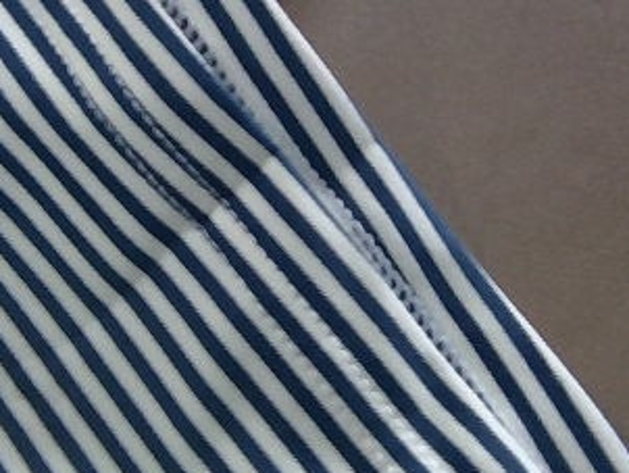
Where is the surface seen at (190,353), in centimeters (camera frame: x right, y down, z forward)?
(-2.1, 2.0, 16.4)

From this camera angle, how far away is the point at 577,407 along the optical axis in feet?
0.530

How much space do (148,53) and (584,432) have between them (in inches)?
3.86

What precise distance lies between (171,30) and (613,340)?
0.307ft

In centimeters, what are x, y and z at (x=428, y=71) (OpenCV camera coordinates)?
(2.1, -3.1, 18.1)

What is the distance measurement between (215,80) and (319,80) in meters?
0.018

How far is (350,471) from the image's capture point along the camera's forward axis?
0.516ft

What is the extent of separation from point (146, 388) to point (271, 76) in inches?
2.30

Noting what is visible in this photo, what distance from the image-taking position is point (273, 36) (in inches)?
6.60

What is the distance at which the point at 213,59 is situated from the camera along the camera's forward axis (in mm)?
169

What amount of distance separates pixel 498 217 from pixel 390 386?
3.7 cm

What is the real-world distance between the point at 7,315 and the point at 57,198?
0.075 feet

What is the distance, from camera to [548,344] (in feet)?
0.550

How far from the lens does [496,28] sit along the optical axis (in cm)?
18.2

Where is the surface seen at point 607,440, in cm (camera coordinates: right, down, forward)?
(4.7, 3.3, 16.0)

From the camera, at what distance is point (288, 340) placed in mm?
162

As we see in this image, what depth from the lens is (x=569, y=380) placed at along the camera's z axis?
0.163 metres

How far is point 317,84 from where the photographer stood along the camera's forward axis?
0.168 m
